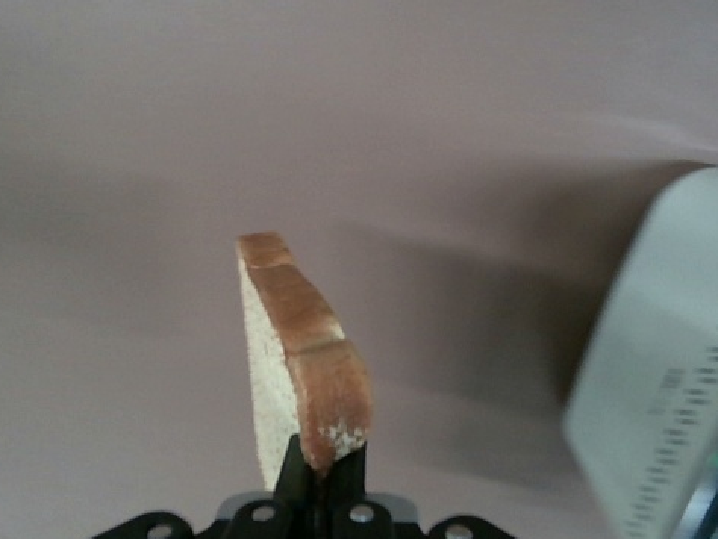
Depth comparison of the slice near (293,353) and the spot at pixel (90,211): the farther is the spot at pixel (90,211).
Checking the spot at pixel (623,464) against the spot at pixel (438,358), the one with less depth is the spot at pixel (623,464).
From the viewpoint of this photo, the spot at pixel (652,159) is 405 millimetres away.
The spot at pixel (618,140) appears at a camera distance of 400 millimetres.
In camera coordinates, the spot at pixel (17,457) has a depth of 503 millimetres.
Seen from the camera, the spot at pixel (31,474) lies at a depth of 510 millimetres.
